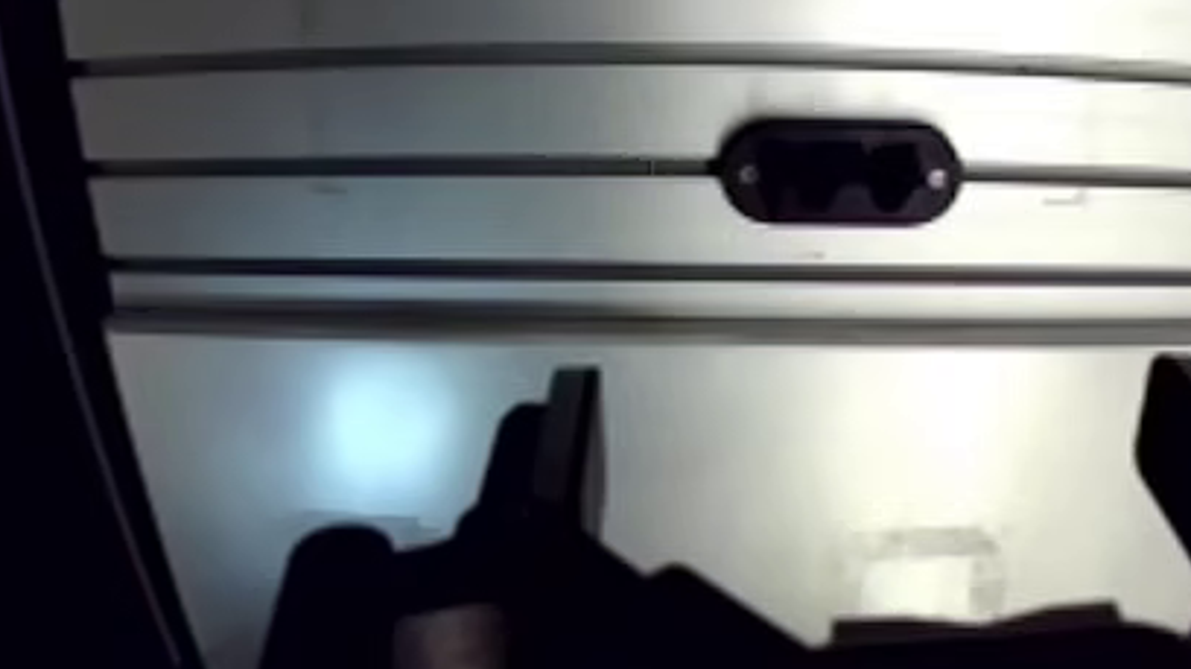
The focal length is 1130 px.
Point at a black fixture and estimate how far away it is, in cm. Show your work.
Position in the image: (839, 170)
Edges: (710, 168), (964, 175)
Size in the image = √((964 - 710)² + (175 - 168)²) = 254 px
True size ≈ 11.0 cm
Depth = focal length × true size / size in the image = 1130 × 11.0 / 254 = 48.9 cm
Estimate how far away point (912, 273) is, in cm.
50.6
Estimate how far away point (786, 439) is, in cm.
53.0
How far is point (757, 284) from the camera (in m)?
0.507
